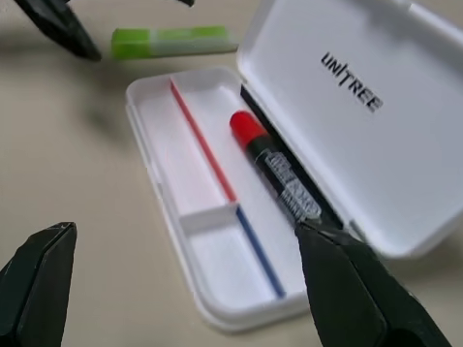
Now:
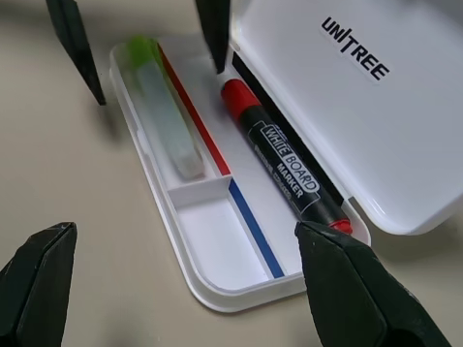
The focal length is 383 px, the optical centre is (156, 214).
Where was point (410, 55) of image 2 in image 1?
[401, 88]
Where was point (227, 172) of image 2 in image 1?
[234, 198]
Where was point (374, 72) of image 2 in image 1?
[369, 104]
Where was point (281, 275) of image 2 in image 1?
[285, 294]
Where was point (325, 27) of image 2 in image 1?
[325, 62]
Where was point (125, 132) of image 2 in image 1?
[139, 163]
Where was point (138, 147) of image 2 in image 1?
[152, 178]
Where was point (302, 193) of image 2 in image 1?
[305, 218]
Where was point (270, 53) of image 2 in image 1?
[276, 86]
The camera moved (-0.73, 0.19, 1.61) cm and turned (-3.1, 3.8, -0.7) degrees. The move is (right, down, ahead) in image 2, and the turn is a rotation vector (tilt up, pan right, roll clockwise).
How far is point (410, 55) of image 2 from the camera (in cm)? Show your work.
Match in image 1: (401, 88)
Lens distortion: small
Corrected for the turn = (401, 88) rotated by (3.1, -3.8, 0.7) degrees = (372, 73)
Disparity in x = 372 - 410 = -38 px
Pixels from centre = 372 - 156 = 216 px
Depth = (focal length · move right - pixels from centre · move ahead) / disparity = (383 · (-0.73) - 216 · 1.61) / (-38) = (-279.59 - 347.76) / (-38) = -627.35 / (-38) = 16.5 cm
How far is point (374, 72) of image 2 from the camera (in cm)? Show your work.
Match in image 1: (369, 104)
Lens distortion: small
Corrected for the turn = (369, 104) rotated by (3.1, -3.8, 0.7) degrees = (341, 88)
Disparity in x = 341 - 374 = -33 px
Pixels from centre = 341 - 156 = 185 px
Depth = (focal length · move right - pixels from centre · move ahead) / disparity = (383 · (-0.73) - 185 · 1.61) / (-33) = (-279.59 - 297.85) / (-33) = -577.44 / (-33) = 17.5 cm
